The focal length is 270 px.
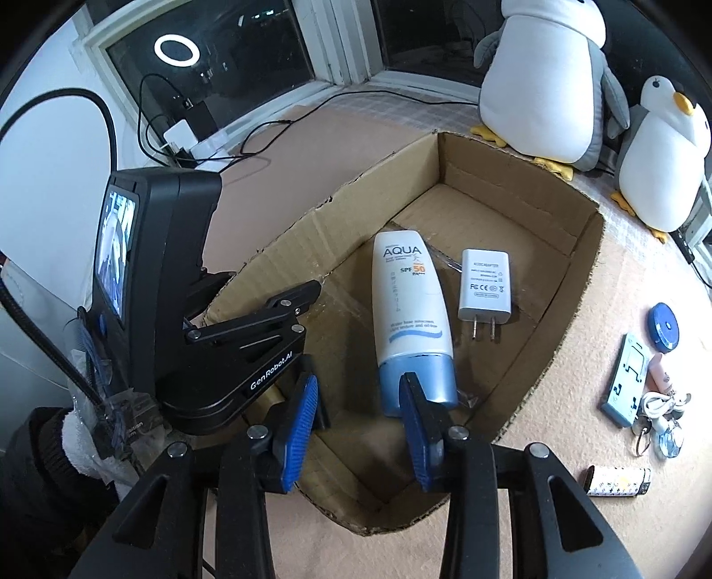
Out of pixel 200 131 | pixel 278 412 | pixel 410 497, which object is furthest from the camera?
pixel 200 131

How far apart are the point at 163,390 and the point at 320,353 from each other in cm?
11.9

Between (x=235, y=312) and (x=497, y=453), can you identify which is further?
(x=235, y=312)

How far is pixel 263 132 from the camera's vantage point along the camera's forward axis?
0.401 meters

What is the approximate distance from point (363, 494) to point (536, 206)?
254mm

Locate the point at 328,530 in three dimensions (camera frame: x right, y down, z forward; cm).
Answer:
(-1.9, 14.9, 14.1)

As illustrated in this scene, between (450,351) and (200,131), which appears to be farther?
(200,131)

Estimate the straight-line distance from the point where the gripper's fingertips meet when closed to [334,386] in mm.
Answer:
57

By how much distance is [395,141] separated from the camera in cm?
30.7

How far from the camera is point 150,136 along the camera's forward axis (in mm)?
277

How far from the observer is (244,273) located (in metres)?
0.169

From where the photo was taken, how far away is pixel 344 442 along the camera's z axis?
0.162 metres

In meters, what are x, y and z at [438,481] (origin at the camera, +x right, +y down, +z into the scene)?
(0.023, 0.048, 0.064)

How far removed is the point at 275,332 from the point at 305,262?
0.250ft

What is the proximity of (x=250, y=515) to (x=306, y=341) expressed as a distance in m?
0.157

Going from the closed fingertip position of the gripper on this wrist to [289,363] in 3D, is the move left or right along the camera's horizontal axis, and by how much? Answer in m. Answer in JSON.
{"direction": "left", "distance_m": 0.037}

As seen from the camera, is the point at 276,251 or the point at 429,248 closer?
the point at 276,251

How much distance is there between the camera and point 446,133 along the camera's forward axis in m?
0.205

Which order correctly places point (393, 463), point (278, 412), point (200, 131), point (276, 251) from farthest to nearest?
point (200, 131) → point (276, 251) → point (393, 463) → point (278, 412)

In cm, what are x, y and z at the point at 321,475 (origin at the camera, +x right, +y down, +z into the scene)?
(-2.0, 9.0, 12.9)

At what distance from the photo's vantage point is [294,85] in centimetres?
43.9

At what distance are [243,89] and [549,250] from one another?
1.908 feet

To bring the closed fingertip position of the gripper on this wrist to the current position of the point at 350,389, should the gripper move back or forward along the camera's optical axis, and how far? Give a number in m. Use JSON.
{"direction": "forward", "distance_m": 0.049}

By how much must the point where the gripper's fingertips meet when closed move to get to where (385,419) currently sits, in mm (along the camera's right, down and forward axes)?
(17, 33, 36)

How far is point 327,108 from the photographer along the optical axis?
1.323 ft

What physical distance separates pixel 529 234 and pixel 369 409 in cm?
19.9

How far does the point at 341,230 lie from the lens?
20.9cm
